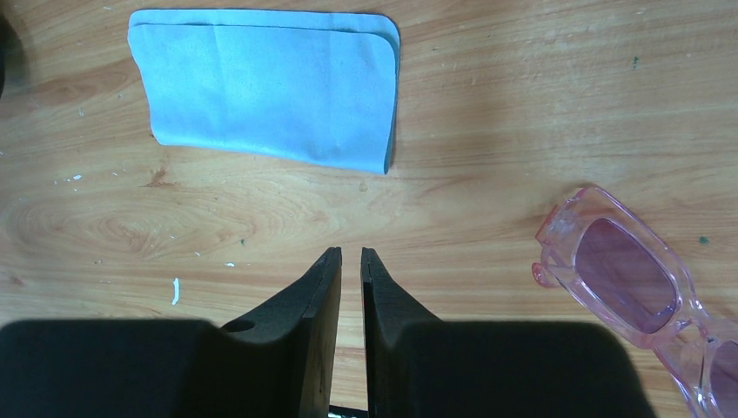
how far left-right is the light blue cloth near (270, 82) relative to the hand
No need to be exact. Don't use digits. Left: four centimetres
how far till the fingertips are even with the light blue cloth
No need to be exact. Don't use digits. Eight centimetres
